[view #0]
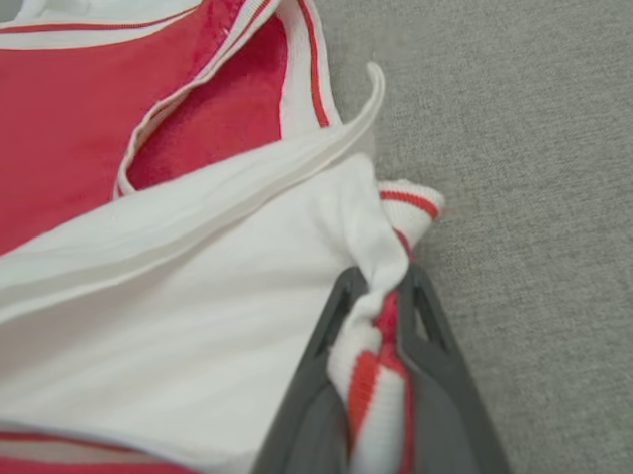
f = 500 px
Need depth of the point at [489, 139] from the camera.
157 mm.

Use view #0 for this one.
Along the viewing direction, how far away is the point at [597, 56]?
167 mm.

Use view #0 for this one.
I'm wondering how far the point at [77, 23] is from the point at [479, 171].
212 mm.

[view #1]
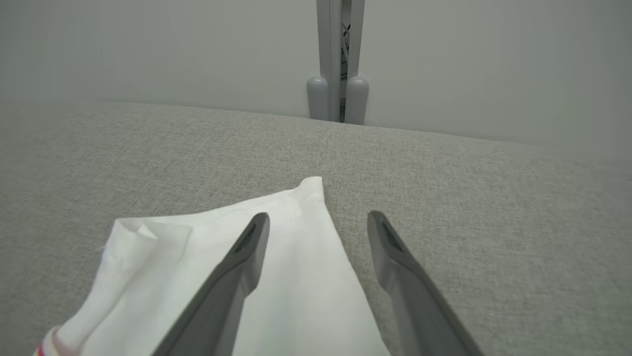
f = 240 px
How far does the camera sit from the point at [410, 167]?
190 mm.

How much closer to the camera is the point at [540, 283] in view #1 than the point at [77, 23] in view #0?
106 mm.

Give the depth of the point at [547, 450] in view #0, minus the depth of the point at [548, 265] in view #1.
-42 mm.

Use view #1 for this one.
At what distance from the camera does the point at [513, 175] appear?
189 mm.

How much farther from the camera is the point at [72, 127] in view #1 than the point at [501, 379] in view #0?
104 mm.

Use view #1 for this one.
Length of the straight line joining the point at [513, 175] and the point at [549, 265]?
71 mm.

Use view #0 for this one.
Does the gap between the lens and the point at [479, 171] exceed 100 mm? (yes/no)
Yes.

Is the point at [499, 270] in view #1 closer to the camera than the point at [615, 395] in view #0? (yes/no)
No.

